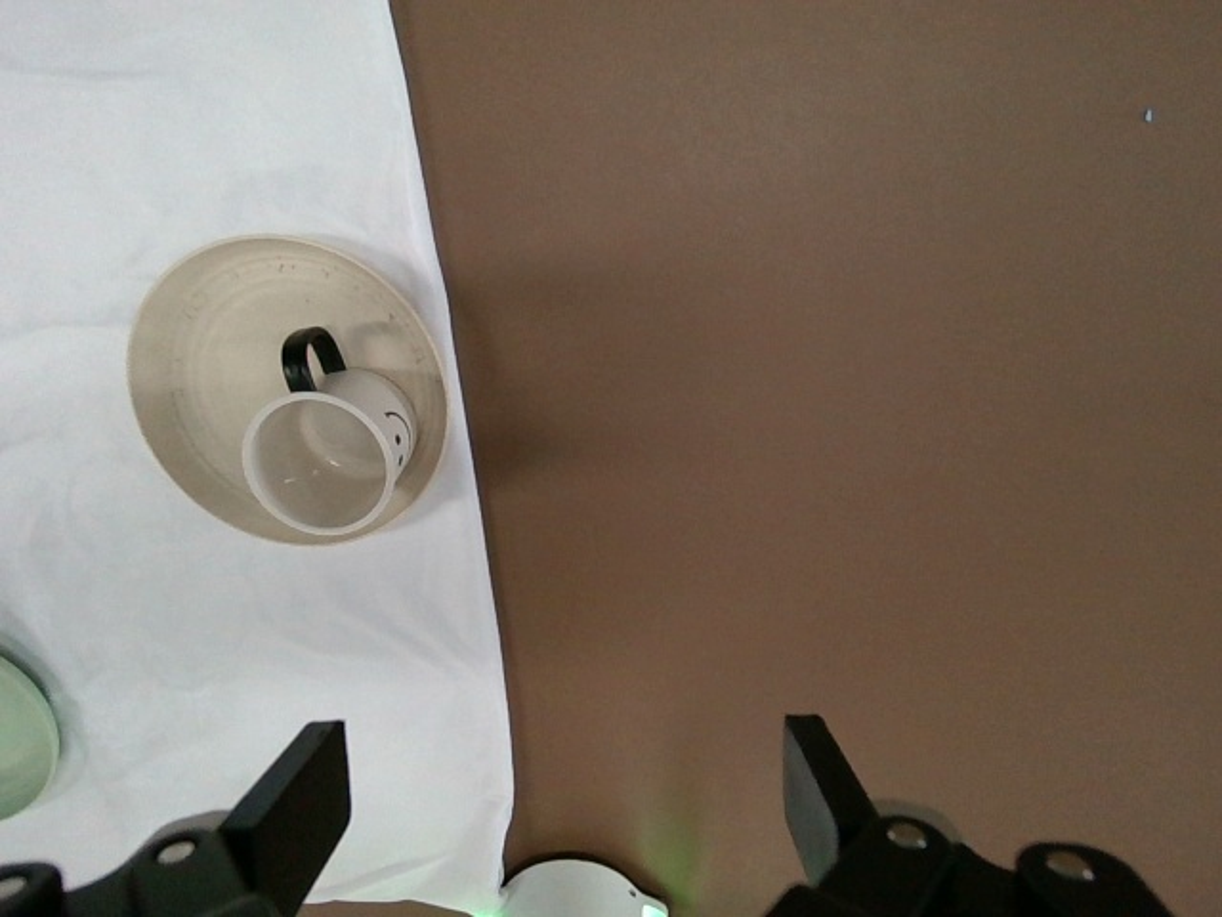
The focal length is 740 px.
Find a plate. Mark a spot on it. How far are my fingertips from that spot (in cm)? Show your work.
Where the fingertips would meet: at (566, 730), depth ~ 16.4 cm
Plate: at (214, 323), depth ~ 51.5 cm
Ahead = object depth - fingertip depth = 51.5 - 16.4 = 35.1 cm
Right of the fingertips ~ -27.0 cm
Down from the fingertips ~ -15.6 cm
Distance = sqrt(ahead**2 + right**2 + down**2) = sqrt(35.1**2 + (-27.0)**2 + (-15.6)**2) = 47.0 cm
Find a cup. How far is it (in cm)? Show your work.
Location: (329, 447)
Edges: (293, 525), (360, 369)
Size in the image = sqrt((360 - 293)**2 + (525 - 369)**2) = 170 px
Actual size ~ 11.3 cm
Distance from the camera = focal length * actual size / size in the image = 740 * 11.3 / 170 = 49.2 cm
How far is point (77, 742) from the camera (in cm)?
64.1
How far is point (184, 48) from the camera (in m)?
0.461
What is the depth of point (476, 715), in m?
0.629
